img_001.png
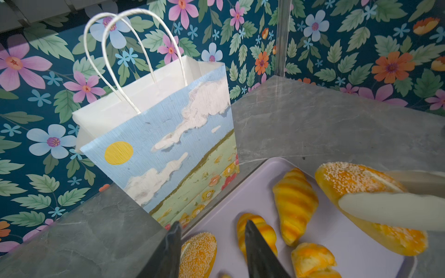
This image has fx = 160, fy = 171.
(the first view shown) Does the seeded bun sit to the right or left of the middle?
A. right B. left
A.

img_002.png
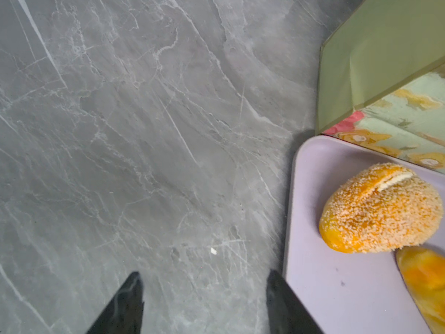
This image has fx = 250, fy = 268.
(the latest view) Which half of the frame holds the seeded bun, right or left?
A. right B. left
A.

